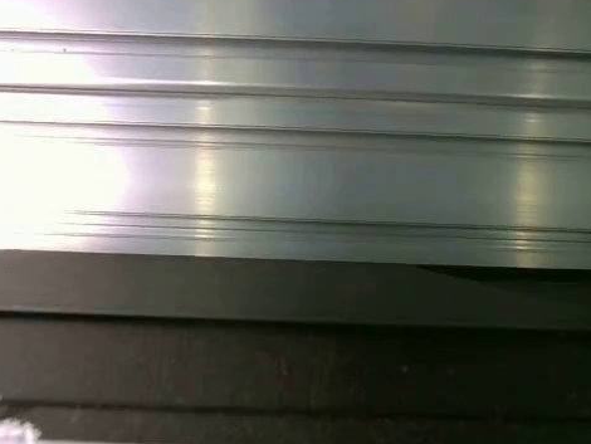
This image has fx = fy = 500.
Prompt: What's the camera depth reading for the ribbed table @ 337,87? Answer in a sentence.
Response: The ribbed table @ 337,87 is at a depth of 227 millimeters.

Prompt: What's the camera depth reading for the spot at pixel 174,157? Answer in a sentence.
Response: Along the camera's viewing axis, the spot at pixel 174,157 is 230 millimeters out.

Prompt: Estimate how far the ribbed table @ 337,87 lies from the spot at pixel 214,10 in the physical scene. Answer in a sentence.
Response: A straight line from the spot at pixel 214,10 to the ribbed table @ 337,87 would be 65 millimeters long.

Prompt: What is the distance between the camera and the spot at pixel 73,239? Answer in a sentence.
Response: From the lens, the spot at pixel 73,239 is about 232 millimeters away.

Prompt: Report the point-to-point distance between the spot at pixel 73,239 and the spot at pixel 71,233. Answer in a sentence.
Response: The distance from the spot at pixel 73,239 to the spot at pixel 71,233 is 3 millimeters.

